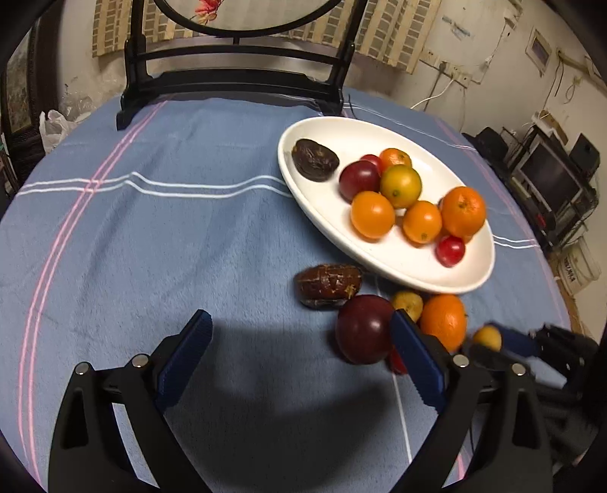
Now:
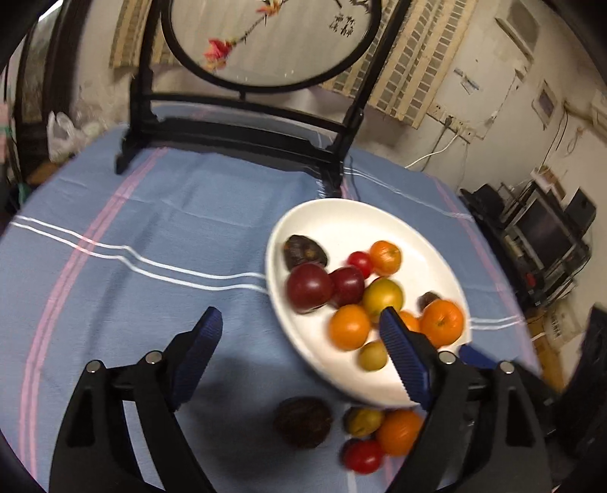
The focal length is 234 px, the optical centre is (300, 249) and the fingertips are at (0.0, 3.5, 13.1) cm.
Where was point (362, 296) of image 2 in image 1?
[379, 185]
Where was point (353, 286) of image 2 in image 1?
[368, 177]
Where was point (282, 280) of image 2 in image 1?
[295, 175]
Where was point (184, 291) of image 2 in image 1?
[194, 202]
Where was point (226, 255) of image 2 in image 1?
[236, 169]
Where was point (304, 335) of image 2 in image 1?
[325, 215]
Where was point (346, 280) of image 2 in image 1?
[361, 171]
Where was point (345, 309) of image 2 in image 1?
[364, 194]
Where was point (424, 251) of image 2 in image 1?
[434, 164]
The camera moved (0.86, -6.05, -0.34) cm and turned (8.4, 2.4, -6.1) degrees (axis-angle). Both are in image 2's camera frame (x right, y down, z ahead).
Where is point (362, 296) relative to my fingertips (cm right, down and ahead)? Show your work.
Match in image 1: (379, 185)
Lens distortion: too large to triangulate
Depth ≈ 20.0 cm
Right of the camera ≈ 5.5 cm
Down from the camera ≈ 4.2 cm
From the fingertips = (right, down, depth) - fingertips = (5.5, 4.2, 20.0) - (0.0, 3.5, 13.1) = (5.5, 0.7, 6.9) cm
Between the fingers? no
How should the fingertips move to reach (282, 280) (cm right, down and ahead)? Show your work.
Match in image 1: (295, 175)
Lens distortion: small
Without the rotation = (295, 175) rotated by (-8.4, -2.4, 6.1) degrees = (291, 211)
Disparity in y = 211 - 280 = -69 px
Pixels from centre = 211 - 249 = -38 px
Depth = (focal length · move down - pixels from centre · move ahead) / disparity = (234 · (-6.05) - (-38) · (-0.34)) / (-69) = (-1415.7 - 12.92) / (-69) = -1428.62 / (-69) = 20.7 cm
Right of the camera = (x - centre x) · depth / focal length = (282 - 300) · 20.7 / 234 = -1.6 cm
Down from the camera = (y - centre y) · depth / focal length = (280 - 249) · 20.7 / 234 = 2.7 cm
From the fingertips = (right, down, depth) - fingertips = (-1.6, 2.7, 20.7) - (0.0, 3.5, 13.1) = (-1.6, -0.8, 7.6) cm
Between the fingers? no
